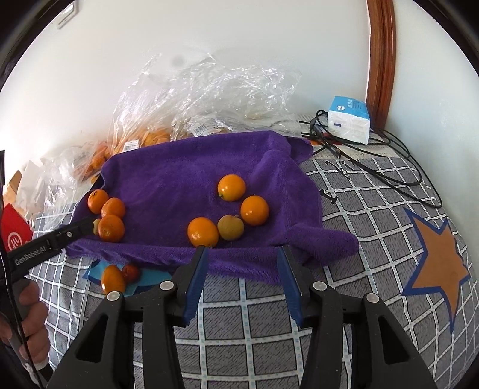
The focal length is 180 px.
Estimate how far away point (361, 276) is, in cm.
14.5
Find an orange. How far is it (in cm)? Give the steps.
Location: (232, 187)
Opposite edges: (217, 188), (245, 188)
Span in pixels = 245 - 217 = 28 px
Physical span ~ 3.4 cm
Distance from the camera = focal length * physical span / span in pixels = 180 * 3.4 / 28 = 21.9 cm
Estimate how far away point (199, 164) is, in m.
0.291
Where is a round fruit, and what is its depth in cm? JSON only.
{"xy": [202, 231], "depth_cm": 17.9}
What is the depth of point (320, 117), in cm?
37.6
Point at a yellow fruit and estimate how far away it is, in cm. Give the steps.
Location: (230, 226)
Opposite edges: (217, 227), (244, 227)
Span in pixels = 244 - 217 = 27 px
Physical span ~ 2.7 cm
Distance from the camera = focal length * physical span / span in pixels = 180 * 2.7 / 27 = 18.0 cm
